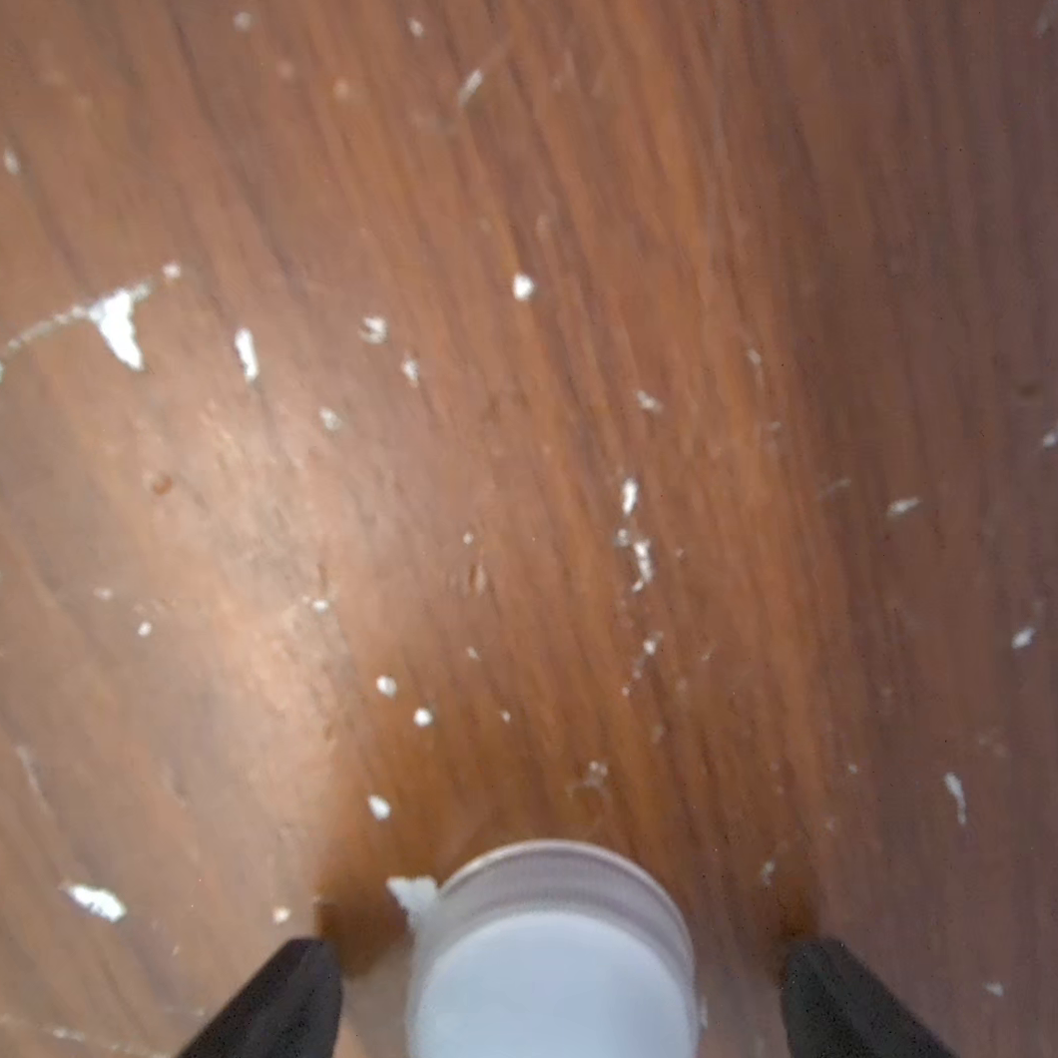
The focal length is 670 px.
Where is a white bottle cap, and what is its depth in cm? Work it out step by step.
Location: (549, 999)
Edge pixels: (409, 1000), (696, 1000)
Apparent size = 696 − 409 = 287 px
Real size ≈ 3.8 cm
Distance = focal length × real size / apparent size = 670 × 3.8 / 287 = 8.9 cm
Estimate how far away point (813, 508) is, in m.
0.08
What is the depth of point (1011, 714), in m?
0.09
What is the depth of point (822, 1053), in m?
0.08
